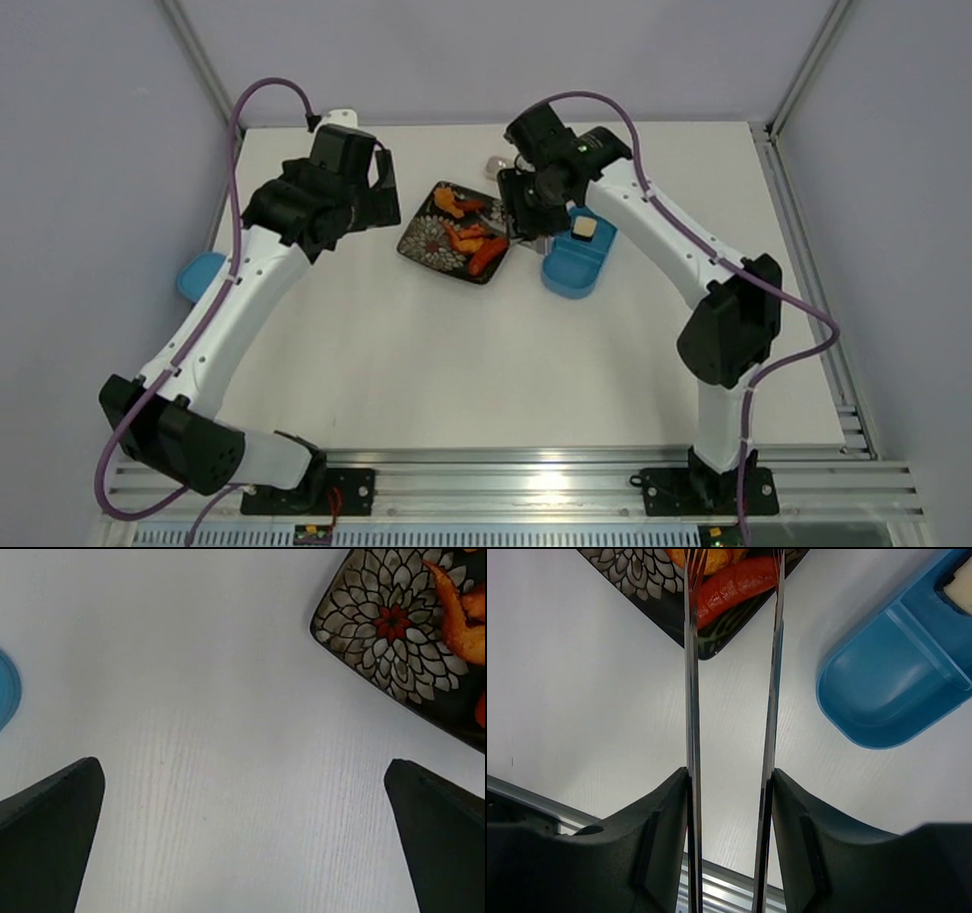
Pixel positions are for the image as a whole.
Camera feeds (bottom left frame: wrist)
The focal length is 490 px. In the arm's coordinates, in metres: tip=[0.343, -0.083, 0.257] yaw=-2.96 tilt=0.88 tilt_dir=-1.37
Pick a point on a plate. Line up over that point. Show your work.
Plate: pixel (380, 618)
Spot straight below the gripper: (259, 740)
Gap right in the image ≈ 0.094 m
Gap up in the image ≈ 0.096 m
Image right, in the arm's axes = (cos(yaw), sin(yaw)) = (cos(-2.96), sin(-2.96)) = (-0.984, -0.181)
Image up, in the arm's axes = (-sin(yaw), cos(yaw)) = (0.181, -0.984)
Move = gap right × image right + gap up × image up = 0.094 × (-0.984, -0.181) + 0.096 × (0.181, -0.984) = (-0.075, -0.111) m
New position = tip + move = (0.343, -0.083) + (-0.075, -0.111) = (0.268, -0.194) m
Distance to move = √((-0.075)² + (-0.111)²) = 0.134 m
Lined up to begin with (within 0.02 m)? 0.134 ≥ 0.02, so no
